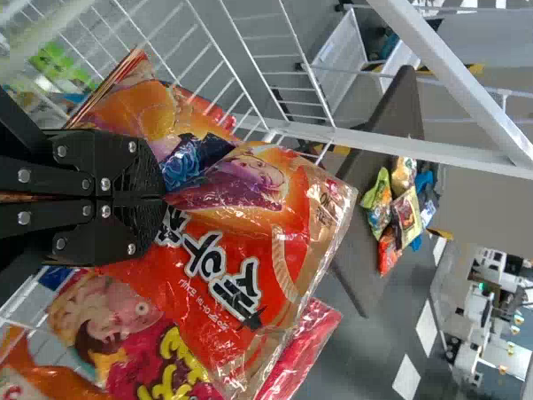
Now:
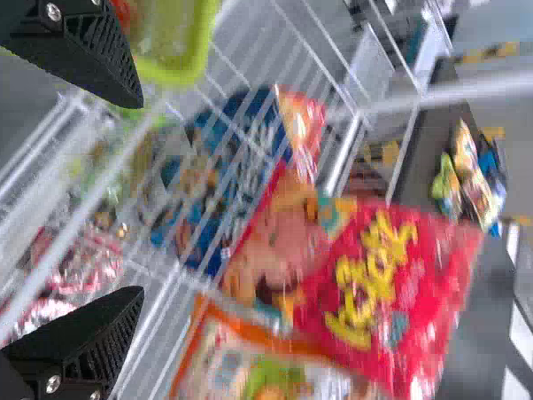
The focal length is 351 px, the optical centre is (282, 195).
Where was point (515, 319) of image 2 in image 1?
[424, 314]
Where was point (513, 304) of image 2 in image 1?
[426, 300]
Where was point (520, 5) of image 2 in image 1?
[497, 28]
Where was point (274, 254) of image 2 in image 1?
[103, 301]
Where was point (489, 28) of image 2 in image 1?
[464, 43]
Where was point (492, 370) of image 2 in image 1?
[393, 354]
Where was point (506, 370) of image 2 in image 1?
[405, 356]
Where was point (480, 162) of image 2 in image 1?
[417, 179]
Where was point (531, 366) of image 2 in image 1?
[427, 354]
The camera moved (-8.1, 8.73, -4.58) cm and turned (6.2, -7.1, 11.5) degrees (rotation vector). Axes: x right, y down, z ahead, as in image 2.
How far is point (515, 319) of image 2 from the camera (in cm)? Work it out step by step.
Match in image 1: (424, 314)
Lens distortion: small
With the camera's turn undone = (424, 314) rotated by (-6.2, 7.1, -11.5) degrees = (513, 328)
Parallax in y = 328 - 319 = 9 px, too small to triangulate
Estimated depth ≈ 507.7 cm
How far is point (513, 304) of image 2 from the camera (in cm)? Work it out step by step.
Match in image 1: (426, 300)
Lens distortion: small
With the camera's turn undone = (426, 300) rotated by (-6.2, 7.1, -11.5) degrees = (511, 312)
Parallax in y = 312 - 304 = 8 px, too small to triangulate
Estimated depth ≈ 502.6 cm
